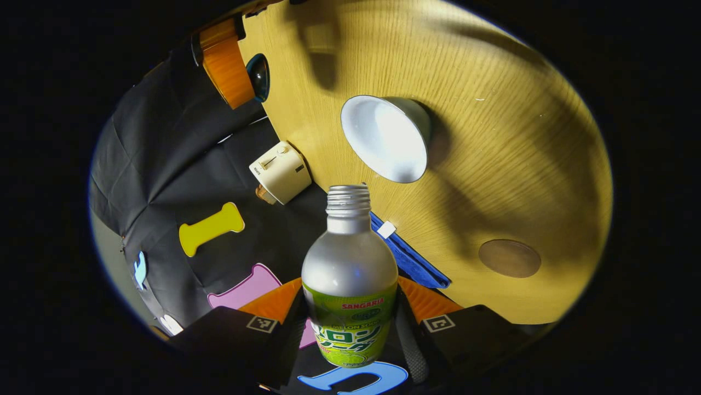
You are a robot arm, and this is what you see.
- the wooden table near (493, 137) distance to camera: 8.9 cm.
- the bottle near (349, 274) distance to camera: 8.5 cm.
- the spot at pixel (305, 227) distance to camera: 56.9 cm.
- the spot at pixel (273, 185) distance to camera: 51.3 cm.
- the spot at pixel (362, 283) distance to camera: 8.3 cm.
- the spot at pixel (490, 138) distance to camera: 9.2 cm.
